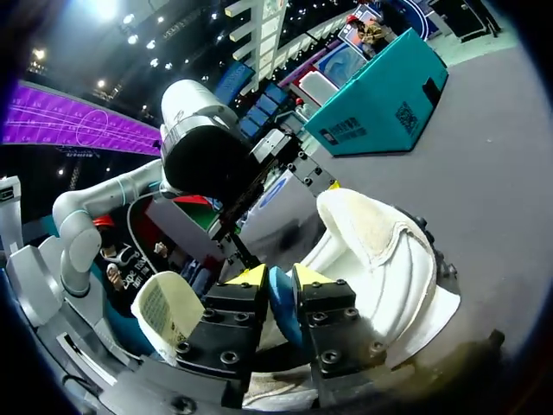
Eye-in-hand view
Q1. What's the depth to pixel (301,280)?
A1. About 0.091 m.

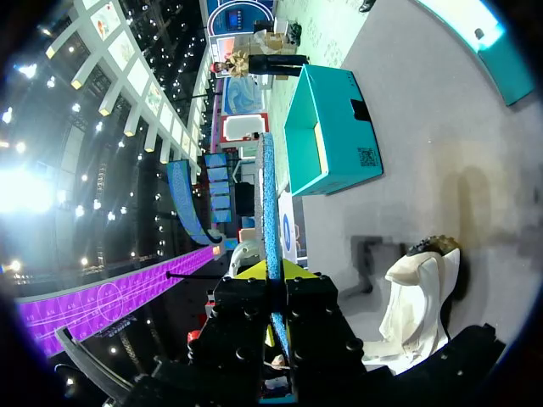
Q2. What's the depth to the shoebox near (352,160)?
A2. About 0.335 m.

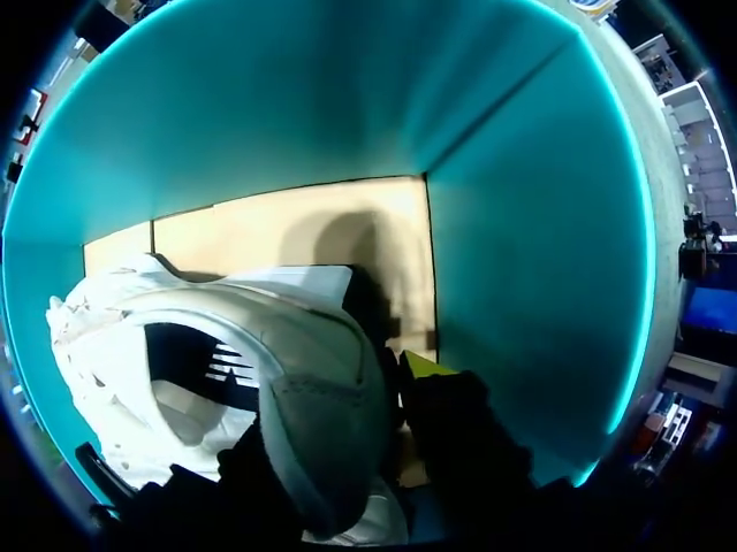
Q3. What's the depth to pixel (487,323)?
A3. About 0.095 m.

